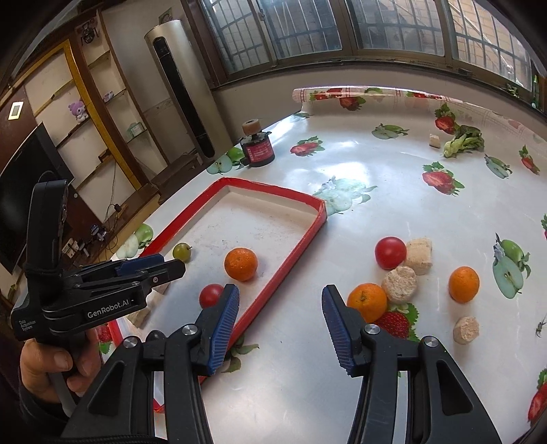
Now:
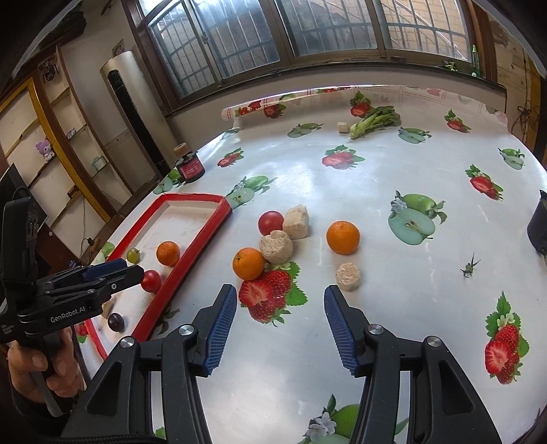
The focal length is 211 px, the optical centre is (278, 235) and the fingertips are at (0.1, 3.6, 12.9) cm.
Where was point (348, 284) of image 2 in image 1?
[469, 340]
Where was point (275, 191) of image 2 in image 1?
[378, 204]
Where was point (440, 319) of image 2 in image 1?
[516, 374]
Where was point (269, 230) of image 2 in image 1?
[391, 262]
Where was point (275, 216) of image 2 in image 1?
[397, 244]
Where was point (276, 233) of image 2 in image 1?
[406, 271]
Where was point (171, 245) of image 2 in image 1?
[248, 255]
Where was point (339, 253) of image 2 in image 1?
[456, 300]
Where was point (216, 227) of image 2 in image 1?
[310, 240]
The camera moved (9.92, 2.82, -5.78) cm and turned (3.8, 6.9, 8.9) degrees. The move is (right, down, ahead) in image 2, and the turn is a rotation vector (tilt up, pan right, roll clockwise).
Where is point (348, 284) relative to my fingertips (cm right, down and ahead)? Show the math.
Match in image 1: (469, 340)
Lens distortion: too large to triangulate
Depth ~ 17.6 cm
Right of the camera ~ 6.1 cm
Down from the camera ~ 4.3 cm
Offset = (right, down, depth) - fingertips = (6.1, 4.3, 17.6) - (0.1, 3.6, 12.9) = (6.0, 0.7, 4.7) cm
Between the fingers? no
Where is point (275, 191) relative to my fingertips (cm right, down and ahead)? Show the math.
Match in image 1: (378, 204)
Lens distortion: too large to triangulate
Depth ~ 32.9 cm
Right of the camera = (x - centre x) * depth / focal length = (275 - 278) * 32.9 / 211 = -0.5 cm
Down from the camera = (y - centre y) * depth / focal length = (191 - 235) * 32.9 / 211 = -6.9 cm
Offset = (right, down, depth) - fingertips = (-0.5, -6.9, 32.9) - (0.1, 3.6, 12.9) = (-0.6, -10.5, 20.0) cm
Between the fingers? no
